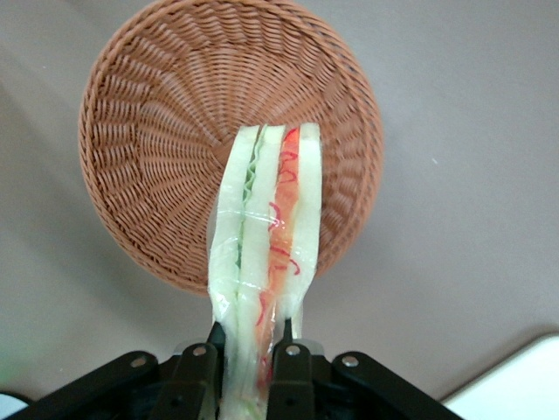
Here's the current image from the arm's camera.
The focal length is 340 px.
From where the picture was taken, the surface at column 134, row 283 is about 17 inches away.
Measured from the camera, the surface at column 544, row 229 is 14 inches away.
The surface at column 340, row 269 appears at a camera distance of 16 inches.
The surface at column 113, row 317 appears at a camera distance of 17 inches.
